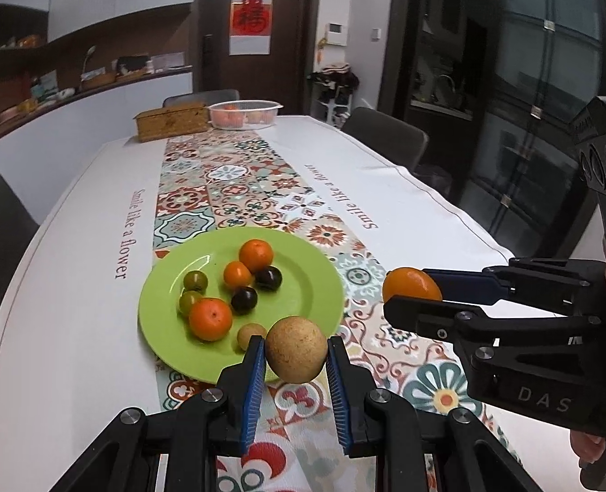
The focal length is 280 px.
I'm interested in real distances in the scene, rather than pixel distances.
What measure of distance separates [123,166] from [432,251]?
75.9 centimetres

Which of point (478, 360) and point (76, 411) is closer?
point (478, 360)

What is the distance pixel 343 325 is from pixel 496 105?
1442 mm

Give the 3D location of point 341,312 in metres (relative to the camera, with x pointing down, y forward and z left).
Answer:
(0.065, 0.265, -0.038)

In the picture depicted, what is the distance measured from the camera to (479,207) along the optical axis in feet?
4.278

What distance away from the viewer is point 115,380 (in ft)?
0.644

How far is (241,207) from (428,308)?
1.255 feet

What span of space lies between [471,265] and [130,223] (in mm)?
566

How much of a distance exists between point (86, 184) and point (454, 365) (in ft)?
2.731

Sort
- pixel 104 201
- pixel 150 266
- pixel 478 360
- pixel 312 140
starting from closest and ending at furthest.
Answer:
pixel 478 360 → pixel 150 266 → pixel 104 201 → pixel 312 140

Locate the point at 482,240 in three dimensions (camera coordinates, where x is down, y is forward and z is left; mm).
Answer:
(-18, 452, -345)

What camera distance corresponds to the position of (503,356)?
0.069m

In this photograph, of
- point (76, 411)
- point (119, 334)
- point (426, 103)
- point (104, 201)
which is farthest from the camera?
point (426, 103)

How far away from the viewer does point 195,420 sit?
60 mm

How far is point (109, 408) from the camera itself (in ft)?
0.564

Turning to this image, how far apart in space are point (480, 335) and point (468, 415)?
1.47 inches

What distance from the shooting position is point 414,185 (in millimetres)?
609

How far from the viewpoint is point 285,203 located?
0.472 meters

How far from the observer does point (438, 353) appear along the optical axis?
0.254 meters

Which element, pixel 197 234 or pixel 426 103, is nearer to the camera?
pixel 197 234

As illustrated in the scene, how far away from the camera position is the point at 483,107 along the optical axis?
3.547 ft

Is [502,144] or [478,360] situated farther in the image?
[502,144]

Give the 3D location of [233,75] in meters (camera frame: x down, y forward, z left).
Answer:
(-1.447, 1.936, 0.564)
